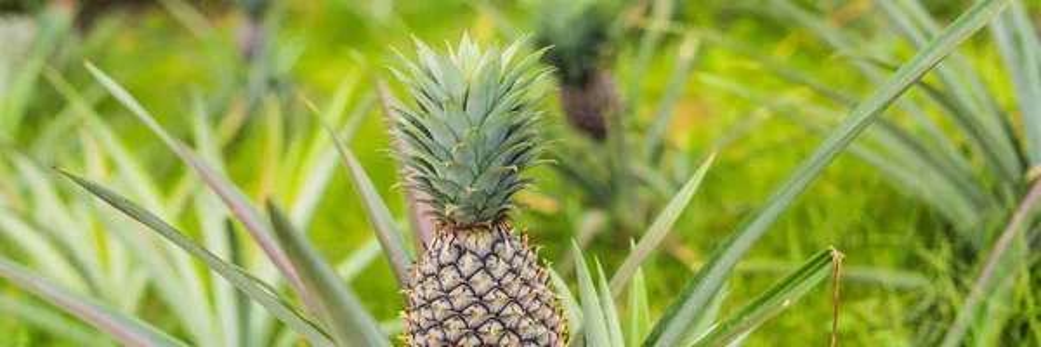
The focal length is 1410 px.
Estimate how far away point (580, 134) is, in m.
1.912
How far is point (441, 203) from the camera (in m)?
1.147
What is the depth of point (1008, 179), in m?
1.532
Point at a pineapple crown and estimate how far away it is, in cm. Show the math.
Pixel: (471, 130)
Edges: (464, 226), (474, 42)
Size in pixels = √((474 − 464)² + (226 − 42)²) = 184 px
Actual size ≈ 14.7 cm
Distance from the camera = focal length × actual size / size in pixels = 1410 × 14.7 / 184 = 112.6 cm
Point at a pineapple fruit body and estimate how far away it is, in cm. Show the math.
Pixel: (590, 103)
Edges: (583, 132), (601, 72)
Size in pixels = √((601 − 583)² + (132 − 72)²) = 63 px
Actual size ≈ 8.4 cm
Distance from the camera = focal length × actual size / size in pixels = 1410 × 8.4 / 63 = 188.0 cm
